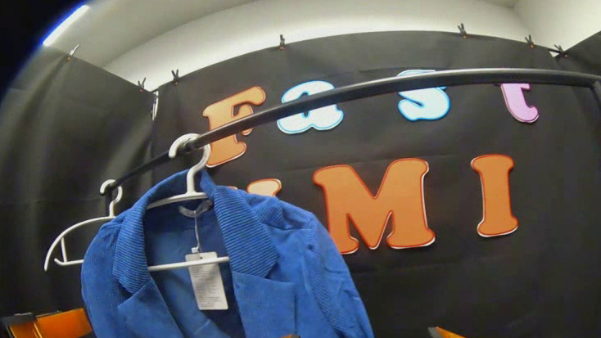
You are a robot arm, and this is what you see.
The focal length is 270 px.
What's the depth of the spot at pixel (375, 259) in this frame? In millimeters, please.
approx. 753 mm

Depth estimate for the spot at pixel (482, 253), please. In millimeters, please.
approx. 659 mm

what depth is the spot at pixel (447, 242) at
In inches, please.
approx. 27.6 in

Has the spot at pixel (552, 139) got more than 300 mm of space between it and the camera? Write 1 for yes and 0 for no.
1

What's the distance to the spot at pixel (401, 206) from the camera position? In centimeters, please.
approx. 75.8 cm

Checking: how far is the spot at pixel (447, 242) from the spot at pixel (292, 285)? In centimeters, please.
approx. 61.9 cm

